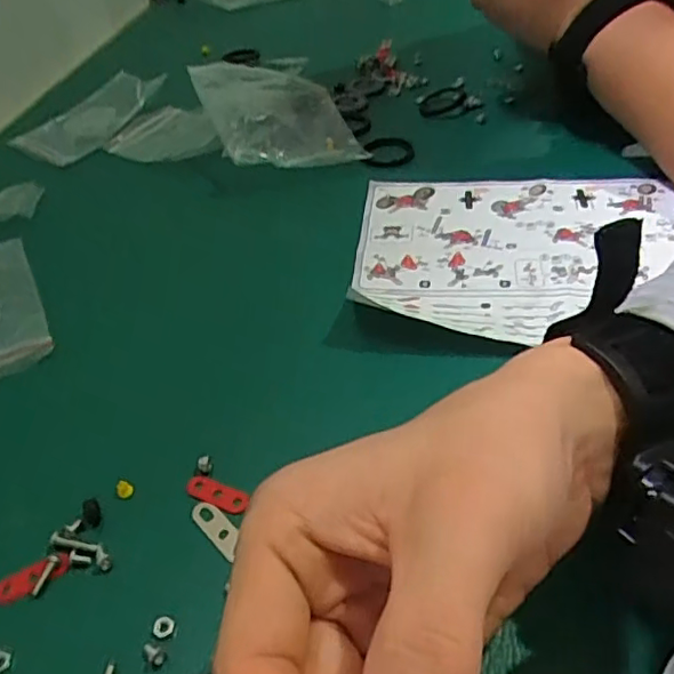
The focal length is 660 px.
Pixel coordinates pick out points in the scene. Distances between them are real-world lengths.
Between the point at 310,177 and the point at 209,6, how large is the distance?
0.48m

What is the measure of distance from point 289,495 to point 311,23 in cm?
80.4

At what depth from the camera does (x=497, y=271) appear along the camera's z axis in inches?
14.55

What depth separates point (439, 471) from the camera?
15.3 centimetres

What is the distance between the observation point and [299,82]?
0.56 meters

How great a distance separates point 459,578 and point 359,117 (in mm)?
476

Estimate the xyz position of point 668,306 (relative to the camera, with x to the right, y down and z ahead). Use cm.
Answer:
(11.1, -1.0, 22.1)

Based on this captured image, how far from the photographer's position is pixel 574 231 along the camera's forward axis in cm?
39.1

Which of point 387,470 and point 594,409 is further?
point 594,409

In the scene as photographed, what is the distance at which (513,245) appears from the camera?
0.39 m

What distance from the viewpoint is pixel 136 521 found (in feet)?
0.90

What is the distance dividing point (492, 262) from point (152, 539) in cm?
23.1

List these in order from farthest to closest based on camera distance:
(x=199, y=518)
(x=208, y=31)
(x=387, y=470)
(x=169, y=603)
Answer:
(x=208, y=31) → (x=199, y=518) → (x=169, y=603) → (x=387, y=470)

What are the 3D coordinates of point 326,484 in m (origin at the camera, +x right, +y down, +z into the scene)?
(-0.003, 0.035, 0.159)

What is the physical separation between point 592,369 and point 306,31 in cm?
77.1

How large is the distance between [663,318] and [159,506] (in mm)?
207

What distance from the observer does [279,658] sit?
0.14m

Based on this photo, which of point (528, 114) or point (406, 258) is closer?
point (406, 258)

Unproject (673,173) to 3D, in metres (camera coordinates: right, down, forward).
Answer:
(0.212, -0.103, 0.417)

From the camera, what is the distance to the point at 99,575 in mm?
257

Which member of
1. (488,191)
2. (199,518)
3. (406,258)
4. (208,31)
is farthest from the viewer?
(208,31)

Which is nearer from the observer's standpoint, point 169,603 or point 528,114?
point 169,603

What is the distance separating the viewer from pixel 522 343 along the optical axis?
32.0cm
